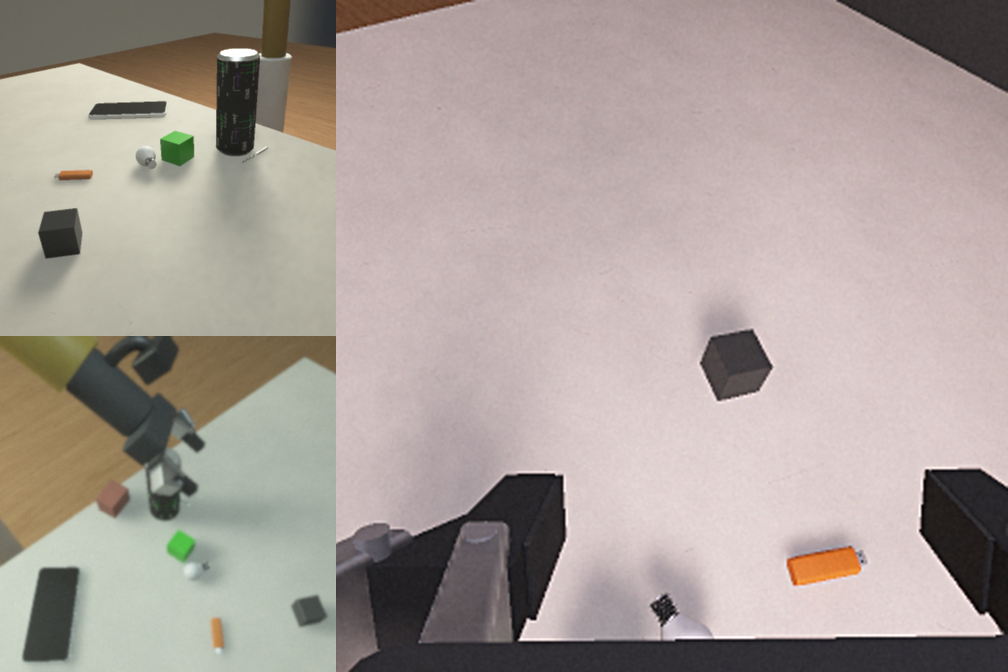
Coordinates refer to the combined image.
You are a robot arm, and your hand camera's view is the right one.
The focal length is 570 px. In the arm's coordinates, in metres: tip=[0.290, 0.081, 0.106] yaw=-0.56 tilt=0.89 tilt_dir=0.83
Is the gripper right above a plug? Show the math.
Plug: pixel (824, 565)
Spot straight below the gripper: (619, 661)
Error right in the picture ≈ 0.116 m
Error up in the picture ≈ 0.053 m
Picture right, in the arm's axes = (cos(yaw), sin(yaw)) = (cos(-0.56), sin(-0.56)) = (0.847, -0.531)
Picture up, in the arm's axes = (-sin(yaw), cos(yaw)) = (0.531, 0.847)
Move = error right × picture right + error up × picture up = 0.116 × (0.847, -0.531) + 0.053 × (0.531, 0.847) = (0.126, -0.017) m
Target = tip + move = (0.290, 0.081) + (0.126, -0.017) = (0.416, 0.064) m
Distance to move = √(0.126² + (-0.017)²) = 0.127 m
Lined up (within 0.02 m)? 0.127 ≥ 0.02, so no
